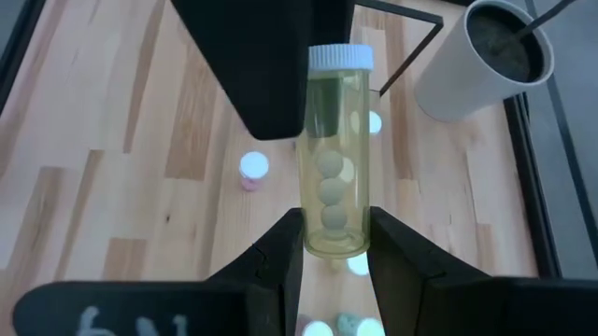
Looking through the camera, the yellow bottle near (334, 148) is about 0.09 m away.
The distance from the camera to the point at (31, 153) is 0.34 m.
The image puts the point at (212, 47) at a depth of 0.06 m.
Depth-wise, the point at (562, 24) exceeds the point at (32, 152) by 1.77 m.
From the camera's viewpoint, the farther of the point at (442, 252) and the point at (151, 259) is the point at (151, 259).
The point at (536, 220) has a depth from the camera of 0.47 m.
